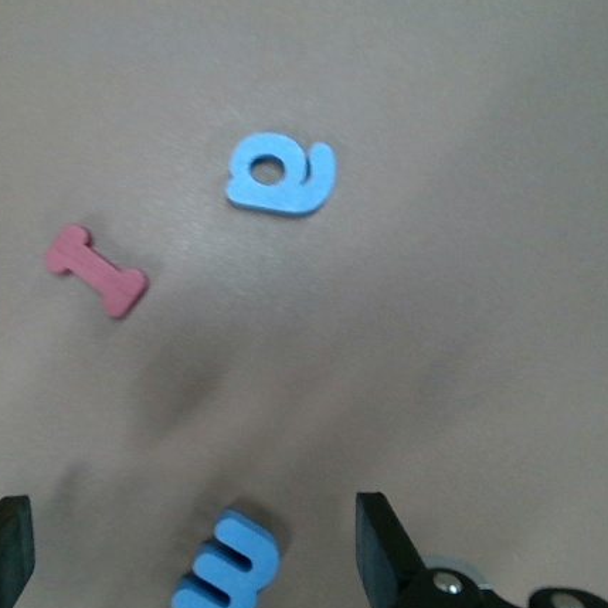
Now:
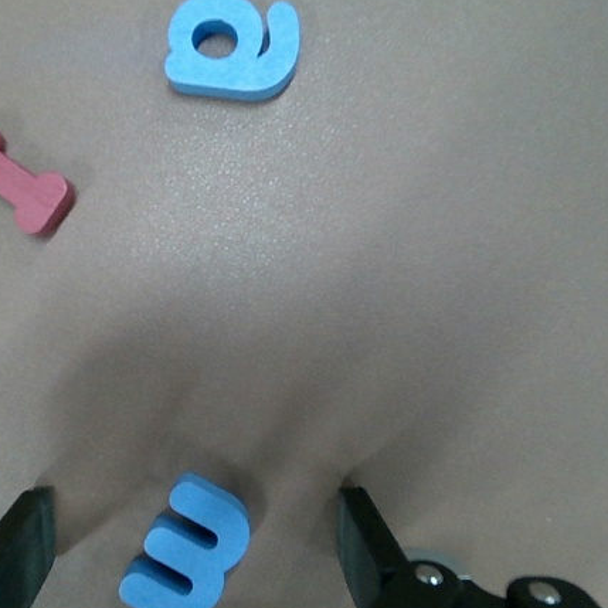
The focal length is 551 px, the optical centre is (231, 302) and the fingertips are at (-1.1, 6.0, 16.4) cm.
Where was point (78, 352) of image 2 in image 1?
[144, 409]
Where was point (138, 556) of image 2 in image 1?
[187, 575]
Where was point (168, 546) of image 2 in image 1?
[212, 568]
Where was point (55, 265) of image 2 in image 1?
[129, 340]
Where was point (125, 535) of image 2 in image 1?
[177, 558]
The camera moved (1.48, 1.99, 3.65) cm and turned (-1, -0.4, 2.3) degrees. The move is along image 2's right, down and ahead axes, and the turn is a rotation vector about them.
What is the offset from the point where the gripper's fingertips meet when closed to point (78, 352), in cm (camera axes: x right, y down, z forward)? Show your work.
In image 1: (144, 409)
Lens distortion: small
Without the rotation = (144, 409) rotated by (1, 0.4, -2.3) degrees = (152, 402)
Disparity in x = 152 − 78 = 74 px
Pixels from centre = 152 − 231 = -79 px
Depth = (focal length × move right − pixels from centre × move ahead) ÷ disparity = (551 × 1.48 − (-79) × 3.65) ÷ 74 = (815.48 − (-288.35)) ÷ 74 = 1103.83 ÷ 74 = 14.9 cm
Right of the camera = (x − centre x) × depth ÷ focal length = (78 − 231) × 14.9 ÷ 551 = -4.1 cm
Down from the camera = (y − centre y) × depth ÷ focal length = (352 − 302) × 14.9 ÷ 551 = 1.4 cm
From the fingertips = (right, down, depth) − fingertips = (-4.1, 1.4, 14.9) − (-1.1, 6.0, 16.4) = (-3.0, -4.6, -1.5) cm
Would closing now pinch that exact spot? no
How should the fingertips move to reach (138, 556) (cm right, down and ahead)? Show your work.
In image 1: (187, 575)
Lens distortion: small
Without the rotation = (187, 575) rotated by (1, 0.4, -2.3) degrees = (202, 564)
Disparity in x = 202 − 138 = 64 px
Pixels from centre = 202 − 231 = -29 px
Depth = (focal length × move right − pixels from centre × move ahead) ÷ disparity = (551 × 1.48 − (-29) × 3.65) ÷ 64 = (815.48 − (-105.85)) ÷ 64 = 921.33 ÷ 64 = 14.4 cm
Right of the camera = (x − centre x) × depth ÷ focal length = (138 − 231) × 14.4 ÷ 551 = -2.4 cm
Down from the camera = (y − centre y) × depth ÷ focal length = (556 − 302) × 14.4 ÷ 551 = 6.6 cm
From the fingertips = (right, down, depth) − fingertips = (-2.4, 6.6, 14.4) − (-1.1, 6.0, 16.4) = (-1.3, 0.6, -2.0) cm
Would closing now pinch that exact spot? yes
